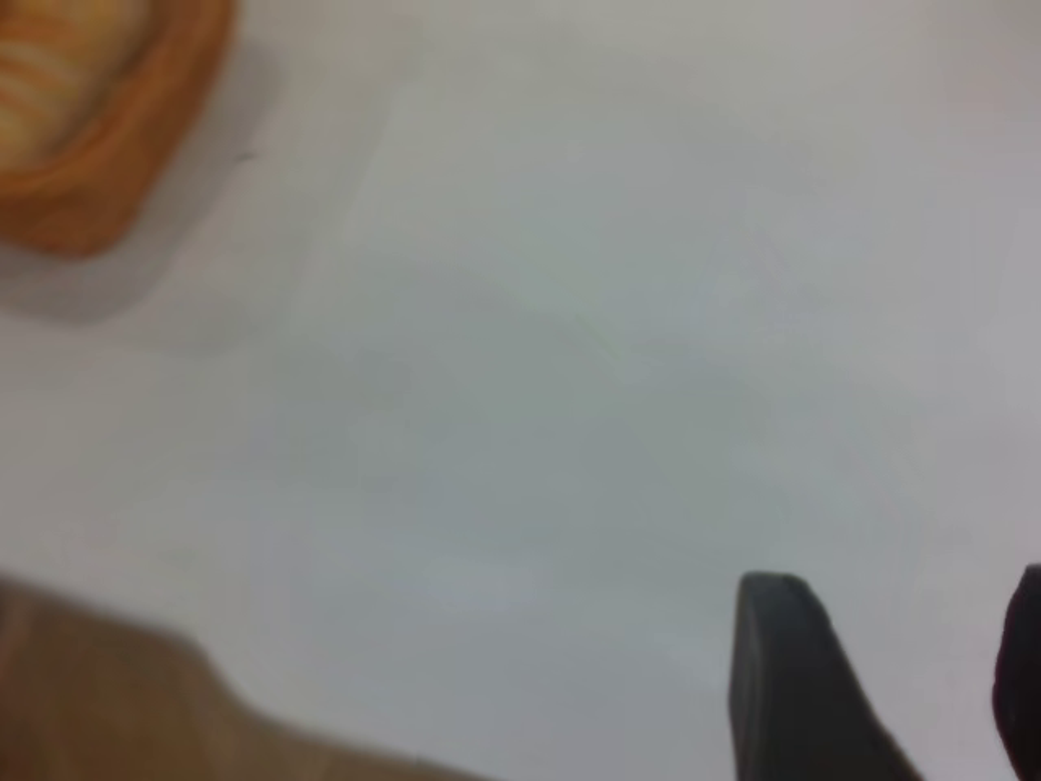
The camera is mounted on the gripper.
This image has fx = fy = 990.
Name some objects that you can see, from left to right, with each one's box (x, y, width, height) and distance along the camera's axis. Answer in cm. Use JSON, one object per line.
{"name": "brown basket", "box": [0, 0, 236, 257], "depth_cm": 42.8}
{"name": "bread roll", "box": [0, 0, 148, 171], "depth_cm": 47.6}

